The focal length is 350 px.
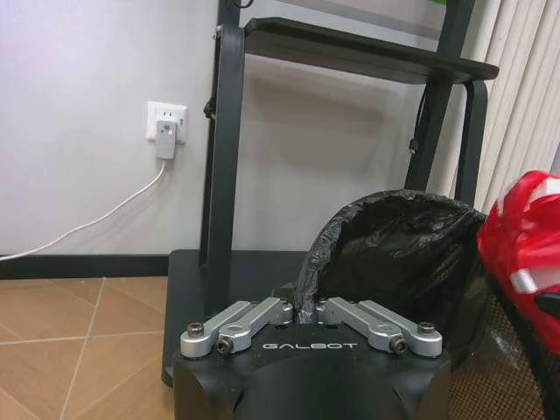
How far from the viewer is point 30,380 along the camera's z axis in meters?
0.548

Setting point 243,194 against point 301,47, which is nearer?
point 301,47

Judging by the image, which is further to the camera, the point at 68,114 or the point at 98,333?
the point at 68,114

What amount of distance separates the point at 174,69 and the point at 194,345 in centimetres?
76.1

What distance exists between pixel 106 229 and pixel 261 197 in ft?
1.284

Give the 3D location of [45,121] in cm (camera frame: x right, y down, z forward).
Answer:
(-49.7, -20.1, 72.1)

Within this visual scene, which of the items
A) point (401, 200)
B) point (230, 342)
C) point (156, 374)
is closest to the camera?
point (230, 342)

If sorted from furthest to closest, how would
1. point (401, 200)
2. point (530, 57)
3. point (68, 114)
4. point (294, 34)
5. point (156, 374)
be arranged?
1. point (530, 57)
2. point (68, 114)
3. point (156, 374)
4. point (294, 34)
5. point (401, 200)

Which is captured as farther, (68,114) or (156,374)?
(68,114)

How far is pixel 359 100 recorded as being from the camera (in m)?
0.919

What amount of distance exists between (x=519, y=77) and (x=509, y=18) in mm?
146

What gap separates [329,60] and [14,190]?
0.730 metres

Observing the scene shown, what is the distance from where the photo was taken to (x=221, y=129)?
57.6 cm

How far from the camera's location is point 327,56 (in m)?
0.661

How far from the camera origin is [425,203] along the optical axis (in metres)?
0.251

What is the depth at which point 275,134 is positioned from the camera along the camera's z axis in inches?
34.71

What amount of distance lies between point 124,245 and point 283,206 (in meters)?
0.422

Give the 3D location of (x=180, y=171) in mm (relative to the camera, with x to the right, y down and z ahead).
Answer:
(-245, -110, 839)

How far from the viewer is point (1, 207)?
75.0 cm

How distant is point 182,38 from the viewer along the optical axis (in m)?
0.745

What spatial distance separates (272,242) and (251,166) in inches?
9.00

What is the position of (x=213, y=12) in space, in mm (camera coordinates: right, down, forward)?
(-147, -445, 746)

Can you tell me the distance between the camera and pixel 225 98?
0.570 metres
